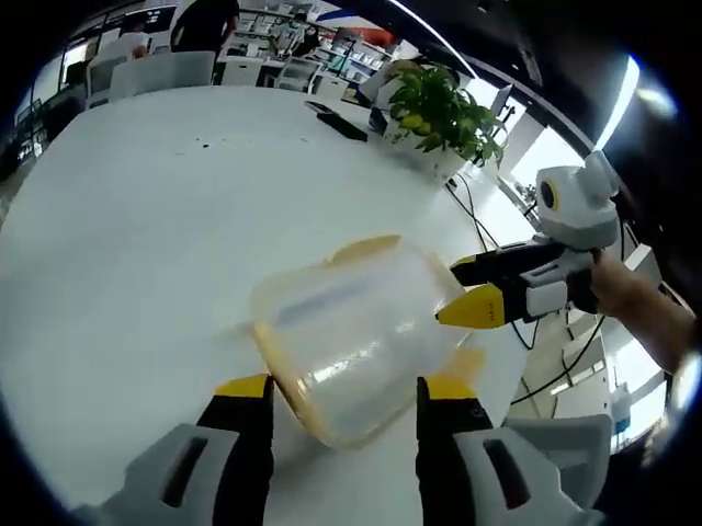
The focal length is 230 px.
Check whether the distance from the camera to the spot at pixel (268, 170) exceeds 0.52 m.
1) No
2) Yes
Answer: 1
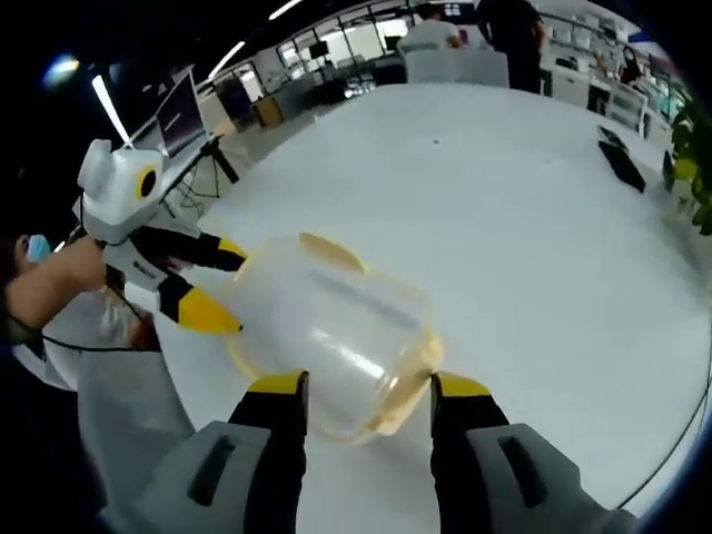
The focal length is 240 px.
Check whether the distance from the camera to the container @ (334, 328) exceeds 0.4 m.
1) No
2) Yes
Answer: 1
